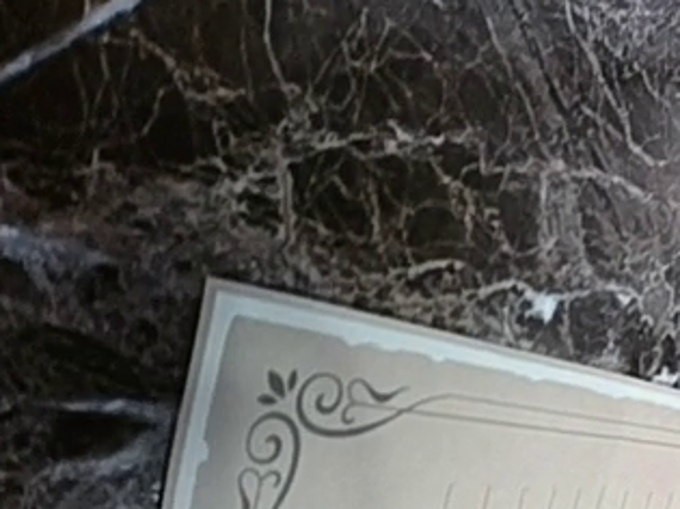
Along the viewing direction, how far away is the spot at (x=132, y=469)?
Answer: 4.5 in
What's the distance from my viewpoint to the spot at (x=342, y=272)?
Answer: 5.3 in
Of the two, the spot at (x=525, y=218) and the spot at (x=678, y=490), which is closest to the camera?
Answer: the spot at (x=525, y=218)
